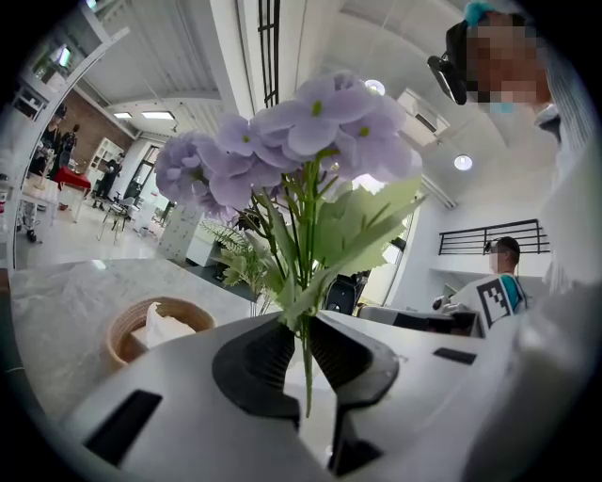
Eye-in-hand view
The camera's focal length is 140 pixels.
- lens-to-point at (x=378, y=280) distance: 375 centimeters
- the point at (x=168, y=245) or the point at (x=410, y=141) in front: the point at (x=168, y=245)
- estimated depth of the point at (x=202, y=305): 40 centimeters
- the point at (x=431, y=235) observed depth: 375 centimeters
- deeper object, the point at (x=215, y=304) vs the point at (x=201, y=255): the point at (x=201, y=255)
